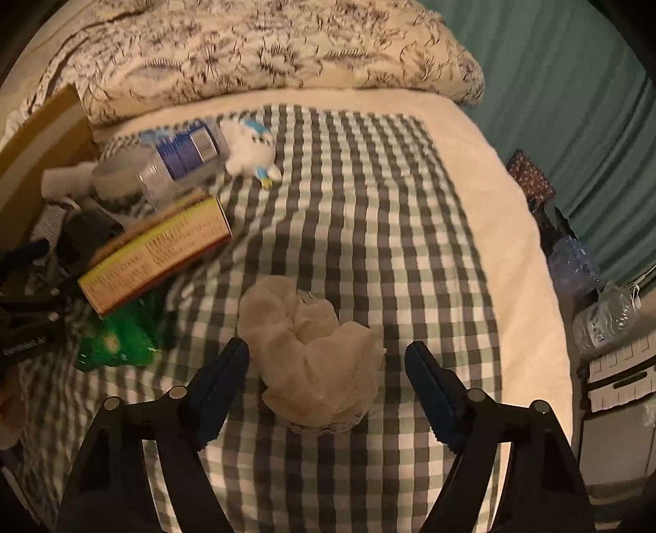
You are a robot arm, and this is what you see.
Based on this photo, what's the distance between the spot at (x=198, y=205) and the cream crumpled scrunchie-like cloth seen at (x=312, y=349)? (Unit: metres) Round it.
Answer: 0.10 m
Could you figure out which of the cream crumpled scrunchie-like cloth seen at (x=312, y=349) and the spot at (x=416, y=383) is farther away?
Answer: the cream crumpled scrunchie-like cloth seen at (x=312, y=349)
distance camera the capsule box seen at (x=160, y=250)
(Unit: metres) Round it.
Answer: 0.12 m
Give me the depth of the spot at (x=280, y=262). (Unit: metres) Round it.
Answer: 0.17 m
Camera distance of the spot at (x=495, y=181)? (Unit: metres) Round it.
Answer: 0.25 m
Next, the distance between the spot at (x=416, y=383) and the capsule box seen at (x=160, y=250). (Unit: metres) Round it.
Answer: 0.15 m
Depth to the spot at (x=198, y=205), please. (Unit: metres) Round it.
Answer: 0.13 m
